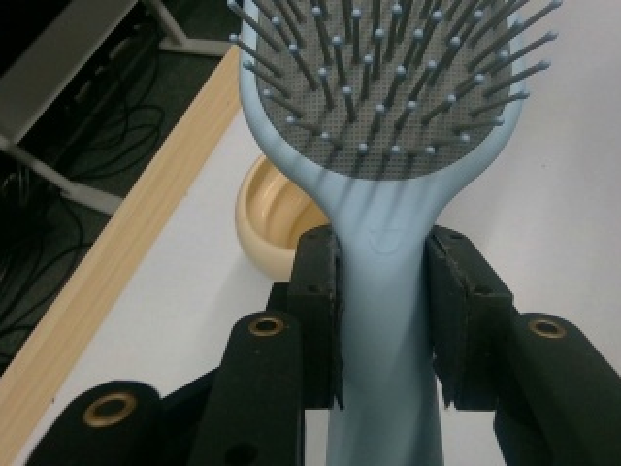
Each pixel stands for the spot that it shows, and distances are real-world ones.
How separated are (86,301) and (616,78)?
49.7cm

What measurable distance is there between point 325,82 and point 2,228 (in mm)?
1525

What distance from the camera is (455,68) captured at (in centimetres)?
8.1

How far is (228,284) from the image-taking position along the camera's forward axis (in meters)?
0.34

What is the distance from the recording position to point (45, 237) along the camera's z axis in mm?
1565

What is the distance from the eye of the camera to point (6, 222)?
51.06 inches

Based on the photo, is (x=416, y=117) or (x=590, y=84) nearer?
(x=416, y=117)

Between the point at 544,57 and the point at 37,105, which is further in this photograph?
the point at 37,105

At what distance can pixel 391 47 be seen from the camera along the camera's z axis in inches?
3.08

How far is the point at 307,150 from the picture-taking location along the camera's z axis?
84 mm

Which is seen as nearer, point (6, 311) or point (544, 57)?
point (544, 57)

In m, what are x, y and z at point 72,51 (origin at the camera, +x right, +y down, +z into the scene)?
(-0.812, -0.624, 1.505)

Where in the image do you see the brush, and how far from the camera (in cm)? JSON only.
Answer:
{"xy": [389, 117], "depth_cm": 8.2}

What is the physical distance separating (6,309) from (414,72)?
1.75m

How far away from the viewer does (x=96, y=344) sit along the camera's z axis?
36.2 cm

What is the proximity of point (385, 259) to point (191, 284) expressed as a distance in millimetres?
295

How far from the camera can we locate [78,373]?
35.5 cm

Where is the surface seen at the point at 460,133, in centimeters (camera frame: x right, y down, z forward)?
(3.1, -2.0, 8.4)
